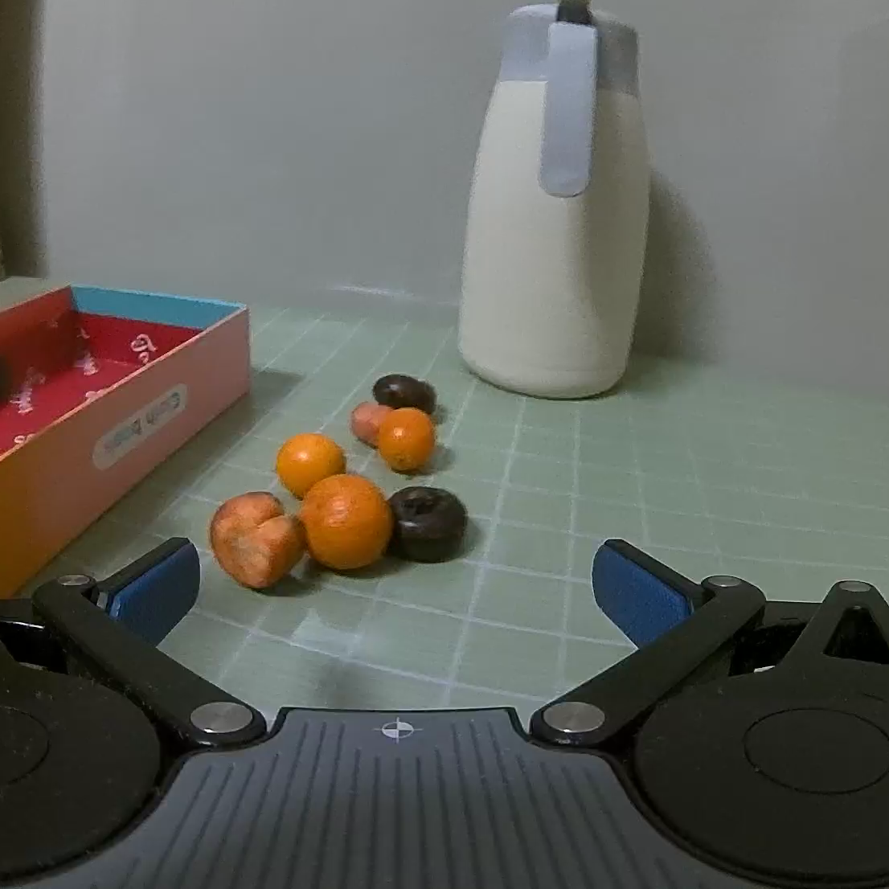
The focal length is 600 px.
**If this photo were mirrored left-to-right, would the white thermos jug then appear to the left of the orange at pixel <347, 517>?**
Yes.

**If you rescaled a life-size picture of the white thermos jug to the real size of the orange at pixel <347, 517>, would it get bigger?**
No.

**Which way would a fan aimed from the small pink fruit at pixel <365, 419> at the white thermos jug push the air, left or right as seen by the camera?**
Right.

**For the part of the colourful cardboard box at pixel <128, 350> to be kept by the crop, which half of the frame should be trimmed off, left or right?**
Right.

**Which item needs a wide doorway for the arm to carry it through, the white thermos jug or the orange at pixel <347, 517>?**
The white thermos jug.

